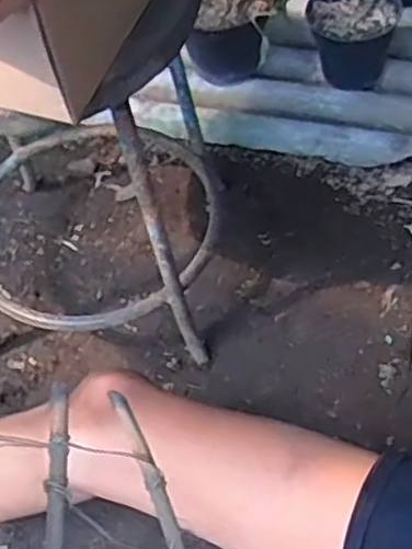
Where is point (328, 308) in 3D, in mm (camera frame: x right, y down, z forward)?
(149, 42, 906)

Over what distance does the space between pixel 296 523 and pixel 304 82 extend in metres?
0.710

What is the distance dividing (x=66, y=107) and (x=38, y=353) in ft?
1.451

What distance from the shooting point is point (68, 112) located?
0.531 m

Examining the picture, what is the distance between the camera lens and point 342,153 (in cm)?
101.3

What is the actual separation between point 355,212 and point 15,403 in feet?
1.603

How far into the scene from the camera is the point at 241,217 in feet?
3.206

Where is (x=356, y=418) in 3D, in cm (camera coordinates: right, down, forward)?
(16.8, 16.0, 81.7)

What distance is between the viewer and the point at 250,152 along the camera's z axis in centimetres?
104.5

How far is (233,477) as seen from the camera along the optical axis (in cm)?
59.1

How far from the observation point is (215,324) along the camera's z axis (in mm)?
898

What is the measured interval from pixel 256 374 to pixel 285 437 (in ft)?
0.830

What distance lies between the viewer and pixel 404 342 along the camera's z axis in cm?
85.8

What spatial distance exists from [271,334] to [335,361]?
0.275 ft

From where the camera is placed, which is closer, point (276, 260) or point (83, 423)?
point (83, 423)

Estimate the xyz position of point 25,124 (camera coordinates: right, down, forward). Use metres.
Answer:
(-0.129, -0.107, 0.558)

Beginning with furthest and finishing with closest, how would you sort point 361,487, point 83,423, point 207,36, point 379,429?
1. point 207,36
2. point 379,429
3. point 83,423
4. point 361,487

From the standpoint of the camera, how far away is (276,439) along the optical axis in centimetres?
60.3

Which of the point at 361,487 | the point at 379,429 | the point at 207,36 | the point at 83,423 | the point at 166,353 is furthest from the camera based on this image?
the point at 207,36

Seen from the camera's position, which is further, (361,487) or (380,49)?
(380,49)

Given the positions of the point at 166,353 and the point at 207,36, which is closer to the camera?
the point at 166,353

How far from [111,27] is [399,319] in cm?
49.5

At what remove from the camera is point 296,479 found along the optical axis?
582 millimetres
